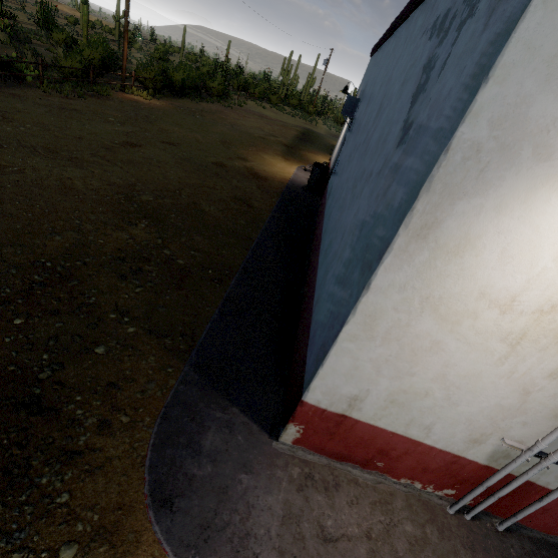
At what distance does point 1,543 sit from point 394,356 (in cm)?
324

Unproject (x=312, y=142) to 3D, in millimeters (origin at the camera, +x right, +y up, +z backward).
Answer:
(2244, 9189, -21462)

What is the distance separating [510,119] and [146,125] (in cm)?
1332

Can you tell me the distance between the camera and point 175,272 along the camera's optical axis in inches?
217

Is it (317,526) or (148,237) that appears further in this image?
(148,237)

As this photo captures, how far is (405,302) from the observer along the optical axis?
2.44 m

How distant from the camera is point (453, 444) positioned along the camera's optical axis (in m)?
3.16

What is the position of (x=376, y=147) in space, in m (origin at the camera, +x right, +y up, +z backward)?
(1.28, 1.73, -4.18)

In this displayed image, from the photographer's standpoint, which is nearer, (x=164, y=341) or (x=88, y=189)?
(x=164, y=341)

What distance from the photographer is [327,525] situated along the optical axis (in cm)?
307

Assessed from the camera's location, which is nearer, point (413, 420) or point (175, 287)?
point (413, 420)

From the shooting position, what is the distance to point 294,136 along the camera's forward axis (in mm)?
21216

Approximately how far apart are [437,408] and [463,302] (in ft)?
3.88

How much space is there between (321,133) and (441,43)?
2765 centimetres

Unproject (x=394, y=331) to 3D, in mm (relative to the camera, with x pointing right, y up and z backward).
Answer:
(939, -421, -2593)

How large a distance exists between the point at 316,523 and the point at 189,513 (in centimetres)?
118

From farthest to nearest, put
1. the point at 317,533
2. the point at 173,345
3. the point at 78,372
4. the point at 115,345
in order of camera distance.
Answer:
1. the point at 173,345
2. the point at 115,345
3. the point at 78,372
4. the point at 317,533

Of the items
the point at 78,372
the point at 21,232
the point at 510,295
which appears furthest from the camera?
the point at 21,232

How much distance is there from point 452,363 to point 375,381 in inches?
26.1

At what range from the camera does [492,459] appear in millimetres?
3179

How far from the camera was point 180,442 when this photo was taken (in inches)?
129

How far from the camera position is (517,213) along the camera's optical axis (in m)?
1.99

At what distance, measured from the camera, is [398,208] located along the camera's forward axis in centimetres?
236
